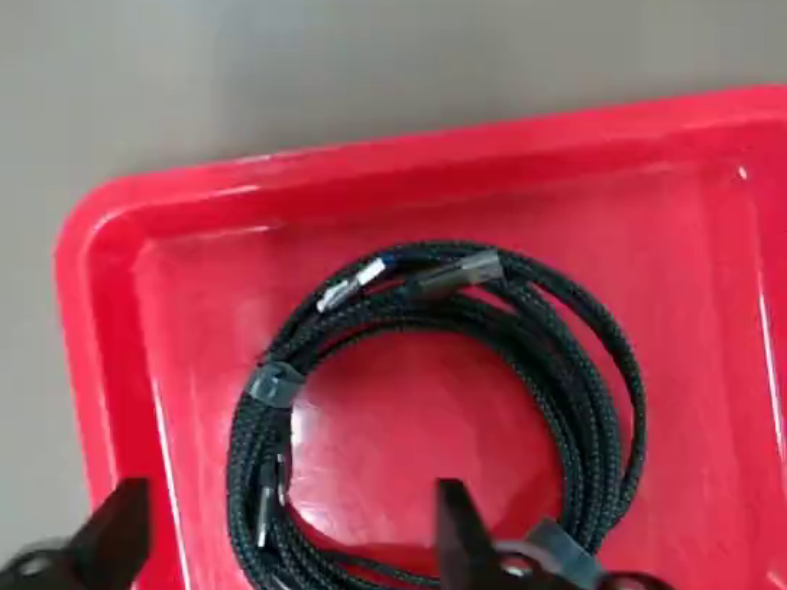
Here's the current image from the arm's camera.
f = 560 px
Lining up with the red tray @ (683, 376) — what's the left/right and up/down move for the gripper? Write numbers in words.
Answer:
seventeen centimetres to the right and one centimetre up
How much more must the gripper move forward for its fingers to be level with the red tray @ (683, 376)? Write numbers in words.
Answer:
eleven centimetres
